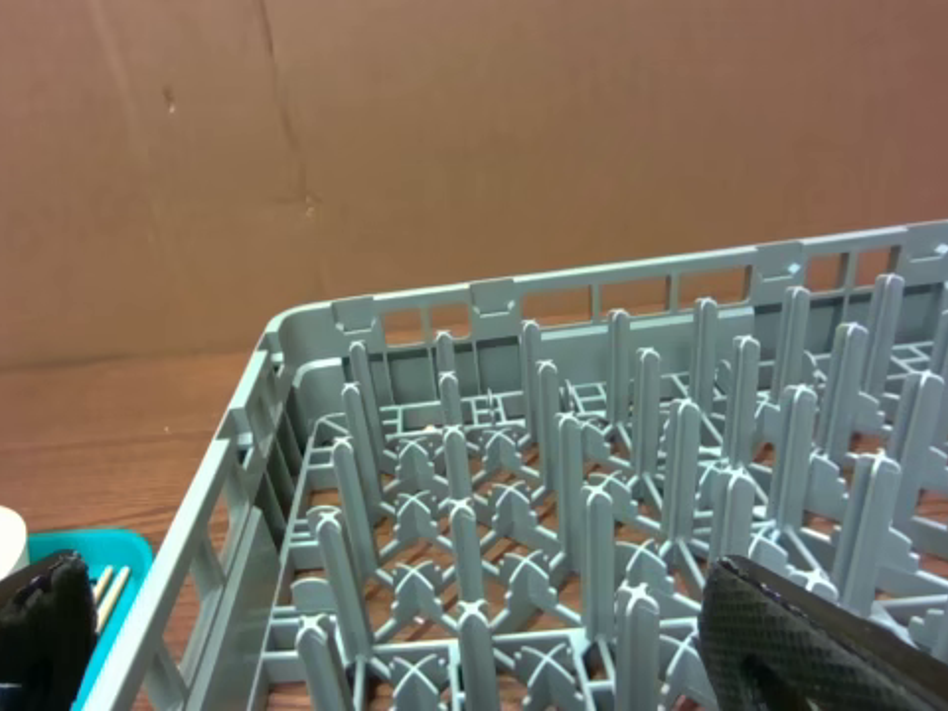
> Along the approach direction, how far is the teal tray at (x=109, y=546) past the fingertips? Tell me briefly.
I'd say 22.8 cm.
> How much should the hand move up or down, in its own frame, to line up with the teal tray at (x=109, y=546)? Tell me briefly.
The gripper should go 19.4 cm down.
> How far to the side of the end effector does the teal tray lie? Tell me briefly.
I'd say 17.3 cm left.
